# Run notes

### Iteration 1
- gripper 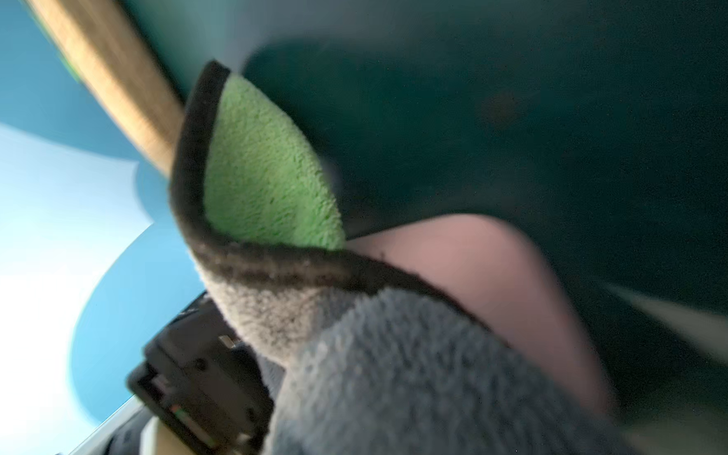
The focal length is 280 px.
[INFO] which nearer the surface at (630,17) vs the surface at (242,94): the surface at (630,17)
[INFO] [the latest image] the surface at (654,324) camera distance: 0.06 metres
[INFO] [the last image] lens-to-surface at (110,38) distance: 0.15 metres

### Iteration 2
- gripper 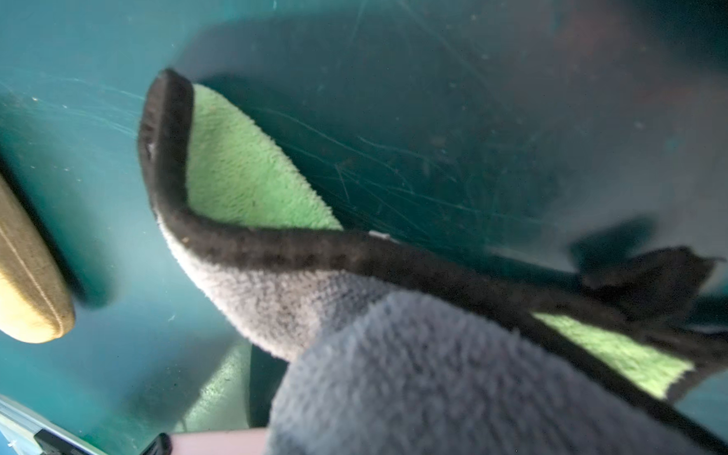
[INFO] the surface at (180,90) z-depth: 0.09 metres

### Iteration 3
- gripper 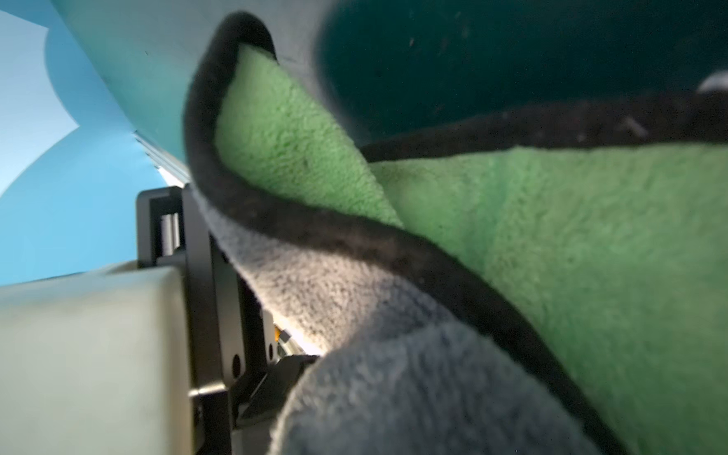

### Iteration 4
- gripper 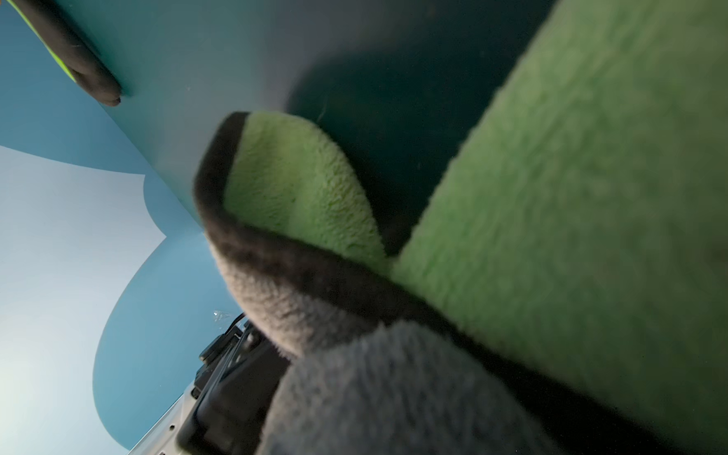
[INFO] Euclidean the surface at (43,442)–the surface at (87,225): 0.42 metres
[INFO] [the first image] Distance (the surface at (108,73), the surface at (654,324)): 0.25 metres

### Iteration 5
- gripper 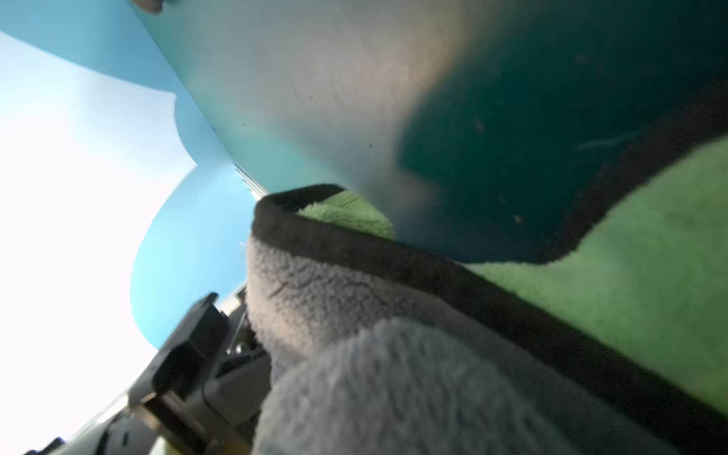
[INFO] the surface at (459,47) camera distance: 0.07 metres
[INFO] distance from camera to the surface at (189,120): 0.50 metres
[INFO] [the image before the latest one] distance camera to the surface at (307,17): 0.07 metres
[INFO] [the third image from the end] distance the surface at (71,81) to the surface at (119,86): 0.09 metres
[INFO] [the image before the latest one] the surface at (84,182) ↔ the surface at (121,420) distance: 0.51 metres
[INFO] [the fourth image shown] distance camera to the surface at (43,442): 0.52 metres
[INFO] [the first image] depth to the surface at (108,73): 0.15 metres
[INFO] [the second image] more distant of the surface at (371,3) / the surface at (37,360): the surface at (37,360)
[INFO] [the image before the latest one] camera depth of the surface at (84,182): 0.47 metres
